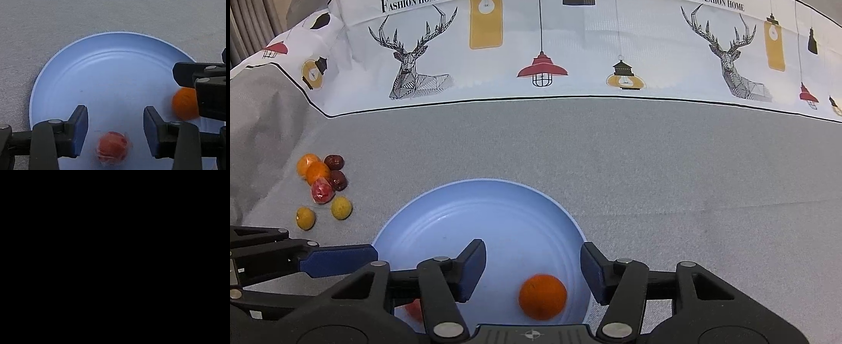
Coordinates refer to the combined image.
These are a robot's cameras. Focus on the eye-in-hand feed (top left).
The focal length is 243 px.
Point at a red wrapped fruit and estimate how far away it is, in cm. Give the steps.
Pixel: (113, 149)
Endpoints: (97, 144), (128, 151)
Size in the image = √((128 − 97)² + (151 − 144)²) = 32 px
Physical size ≈ 2.7 cm
Distance = focal length × physical size / size in the image = 243 × 2.7 / 32 = 20.5 cm
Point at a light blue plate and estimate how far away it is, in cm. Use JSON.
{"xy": [111, 69], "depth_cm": 28.4}
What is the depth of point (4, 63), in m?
0.27
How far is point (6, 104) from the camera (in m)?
0.24
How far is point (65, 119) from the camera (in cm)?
23.7
